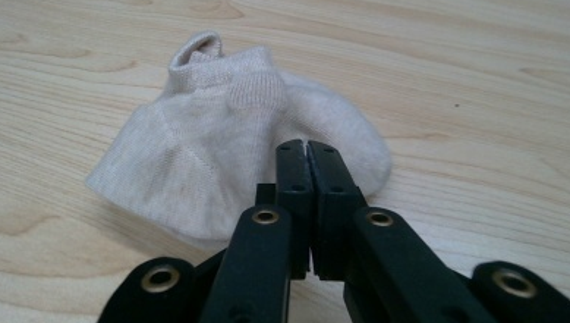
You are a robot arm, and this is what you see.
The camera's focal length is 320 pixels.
the sock at (210, 150) → the spot at (399, 75) length - 5 inches.
the sock at (210, 150) depth (from camera) - 4 inches.
the spot at (399, 75) depth value - 7 inches.
the spot at (506, 210) z distance from camera - 6 inches.
